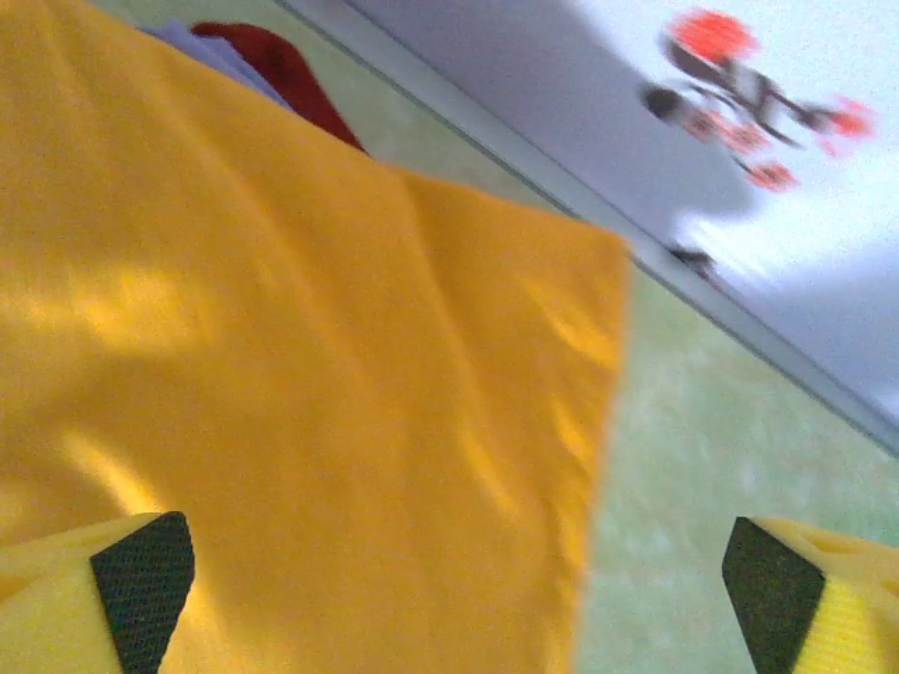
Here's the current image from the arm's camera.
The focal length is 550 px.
Side offset from my fingertips to the cloth at [316, 350]? -> Maybe 45mm to the left.
